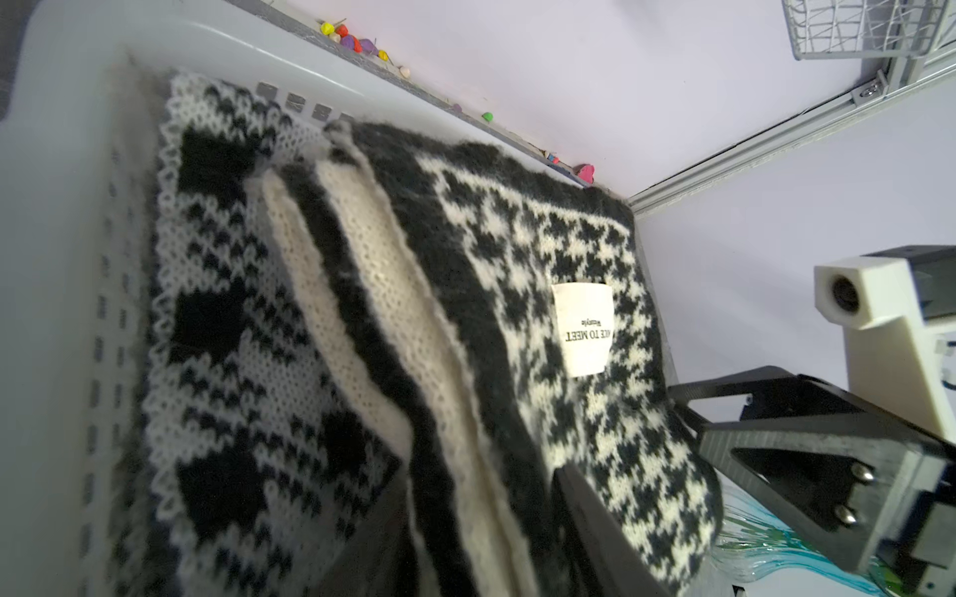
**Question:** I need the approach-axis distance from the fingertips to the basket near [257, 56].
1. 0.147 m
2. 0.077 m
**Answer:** 2

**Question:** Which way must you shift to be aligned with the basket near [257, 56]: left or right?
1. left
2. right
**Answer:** 1

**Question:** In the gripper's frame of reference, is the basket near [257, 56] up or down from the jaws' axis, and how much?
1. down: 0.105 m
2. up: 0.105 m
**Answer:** 2

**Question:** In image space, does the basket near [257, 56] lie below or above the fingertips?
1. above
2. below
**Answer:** 1

